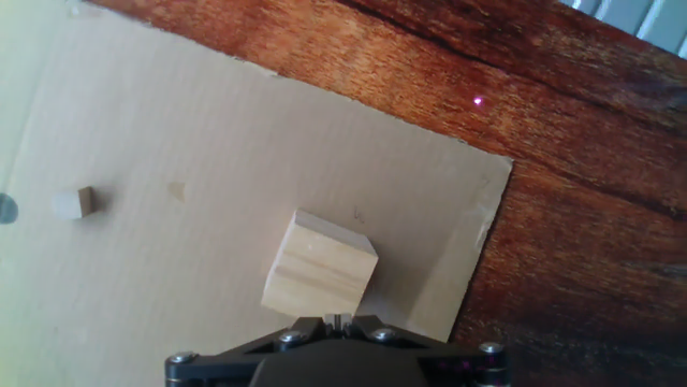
### how far away is point column 185, row 345 from the camera in this shot
Roughly is fine.
about 368 mm

### Please tell me the depth of point column 351, row 65 as seen from the camera. Roughly is fine.
about 361 mm

### What is the depth value of point column 28, row 65? Roughly is fine.
about 334 mm

